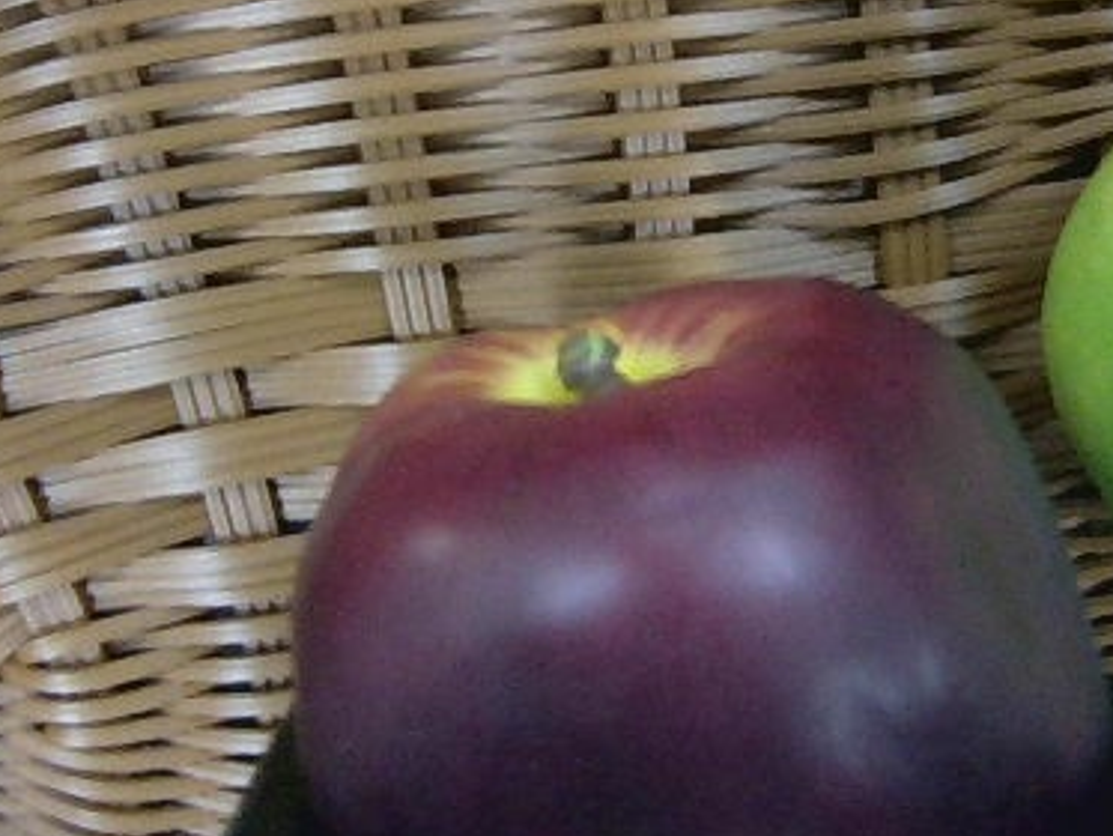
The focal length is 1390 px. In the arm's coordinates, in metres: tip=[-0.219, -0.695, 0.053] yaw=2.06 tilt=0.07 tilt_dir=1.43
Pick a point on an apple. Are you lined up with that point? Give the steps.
Apple: at (696, 649)
Going straight down, the gripper lands at: (709, 736)
Gap right in the image ≈ -0.005 m
Gap up in the image ≈ 0.027 m
Image right, in the arm's axes = (cos(yaw), sin(yaw)) = (cos(2.06), sin(2.06)) = (-0.470, 0.883)
Image up, in the arm's axes = (-sin(yaw), cos(yaw)) = (-0.883, -0.470)
Move = gap right · image right + gap up · image up = -0.005 · (-0.470, 0.883) + 0.027 · (-0.883, -0.470) = (-0.021, -0.017) m
Target = tip + move = (-0.219, -0.695) + (-0.021, -0.017) = (-0.240, -0.712) m
Distance to move = √((-0.021)² + (-0.017)²) = 0.027 m
Lined up (within 0.02 m)? 0.027 ≥ 0.02, so no
